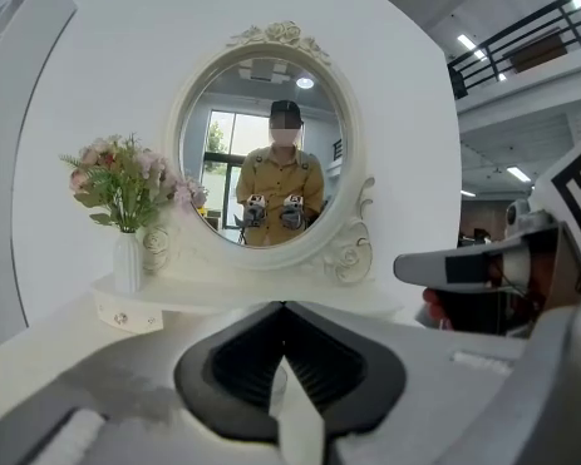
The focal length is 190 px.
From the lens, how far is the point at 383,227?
0.544 m

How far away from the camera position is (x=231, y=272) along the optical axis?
46.4 centimetres

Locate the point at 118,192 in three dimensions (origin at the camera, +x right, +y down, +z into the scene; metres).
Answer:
(-0.326, -0.066, 0.274)

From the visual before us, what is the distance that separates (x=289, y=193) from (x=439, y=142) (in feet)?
2.155

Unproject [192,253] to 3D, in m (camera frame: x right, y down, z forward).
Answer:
(-0.240, 0.058, 0.436)

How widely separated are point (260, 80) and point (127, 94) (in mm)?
384

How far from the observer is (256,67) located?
0.402 meters

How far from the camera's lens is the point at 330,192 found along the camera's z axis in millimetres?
497

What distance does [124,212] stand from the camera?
0.303 metres

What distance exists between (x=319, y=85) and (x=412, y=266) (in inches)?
20.99

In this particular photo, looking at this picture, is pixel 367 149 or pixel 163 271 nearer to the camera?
pixel 163 271

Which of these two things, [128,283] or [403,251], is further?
[403,251]

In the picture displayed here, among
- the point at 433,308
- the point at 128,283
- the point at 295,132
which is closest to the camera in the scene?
the point at 433,308

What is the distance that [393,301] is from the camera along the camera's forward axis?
45.6cm

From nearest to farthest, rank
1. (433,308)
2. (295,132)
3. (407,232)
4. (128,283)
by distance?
(433,308)
(128,283)
(295,132)
(407,232)

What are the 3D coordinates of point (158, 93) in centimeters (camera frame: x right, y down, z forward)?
(-33.9, -35.0, 33.8)

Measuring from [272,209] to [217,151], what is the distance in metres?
0.210

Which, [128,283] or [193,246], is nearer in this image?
[128,283]

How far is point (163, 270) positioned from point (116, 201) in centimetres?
21.4

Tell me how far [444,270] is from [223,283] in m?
0.457

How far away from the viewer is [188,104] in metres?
0.368

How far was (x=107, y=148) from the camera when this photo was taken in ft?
0.743

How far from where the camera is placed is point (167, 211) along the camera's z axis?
394 millimetres
